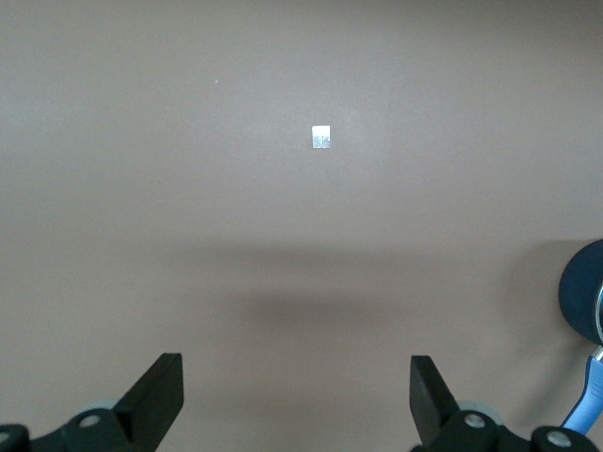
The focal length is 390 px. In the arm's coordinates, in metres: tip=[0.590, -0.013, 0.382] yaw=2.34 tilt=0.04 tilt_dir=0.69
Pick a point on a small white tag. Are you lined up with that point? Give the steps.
Small white tag: at (321, 138)
Spot straight below the gripper: (315, 225)
Error right in the picture ≈ 0.011 m
Error up in the picture ≈ 0.122 m
Picture right, in the arm's axes = (cos(yaw), sin(yaw)) = (cos(2.34), sin(2.34)) = (-0.696, 0.718)
Picture up, in the arm's axes = (-sin(yaw), cos(yaw)) = (-0.718, -0.696)
Move = error right * picture right + error up * picture up = 0.011 * (-0.696, 0.718) + 0.122 * (-0.718, -0.696) = (-0.095, -0.077) m
Goal = tip + move = (0.590, -0.013) + (-0.095, -0.077) = (0.495, -0.090) m
Length of the move = sqrt((-0.095)^2 + (-0.077)^2) = 0.122 m
Lined up (within 0.02 m)? 0.122 >= 0.02, so no
